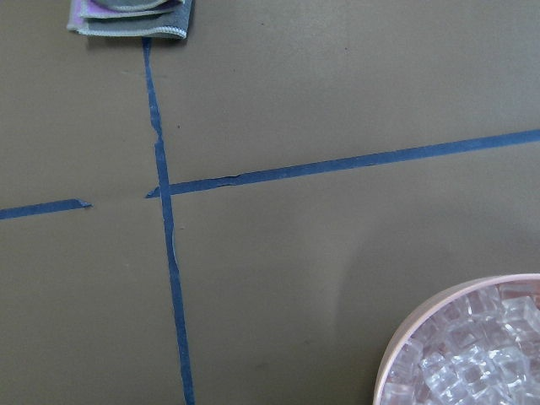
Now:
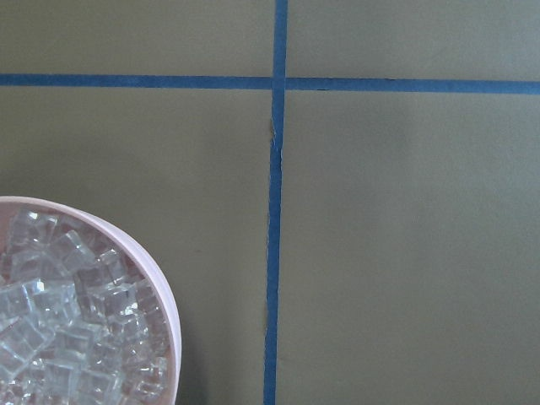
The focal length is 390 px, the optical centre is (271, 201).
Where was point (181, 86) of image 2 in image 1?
[525, 141]
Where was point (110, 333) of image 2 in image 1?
out of view
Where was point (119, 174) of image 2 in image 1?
[478, 233]
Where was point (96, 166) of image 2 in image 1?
[454, 229]
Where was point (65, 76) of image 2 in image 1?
[408, 150]
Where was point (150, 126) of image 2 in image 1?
[501, 183]
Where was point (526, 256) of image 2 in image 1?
out of view
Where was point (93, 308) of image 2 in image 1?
out of view
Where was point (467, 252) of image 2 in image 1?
out of view
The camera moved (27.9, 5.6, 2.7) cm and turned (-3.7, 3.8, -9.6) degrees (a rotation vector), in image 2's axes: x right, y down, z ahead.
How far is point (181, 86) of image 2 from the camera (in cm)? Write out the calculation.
Same point in image 1: (525, 141)
Lens distortion: small
Without the rotation = (525, 141) rotated by (3.7, -3.8, 9.6) degrees = (500, 158)
Disparity in x = 500 - 181 = 319 px
Pixels from centre = 500 - 271 = 229 px
Depth = (focal length * move right - pixels from centre * move ahead) / disparity = (390 * 27.9 - 229 * 2.7) / 319 = (10881 - 618.3) / 319 = 10262.7 / 319 = 32.2 cm
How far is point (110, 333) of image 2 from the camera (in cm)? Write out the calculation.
Same point in image 1: out of view, so can't triangulate
Depth ~ 26.5 cm
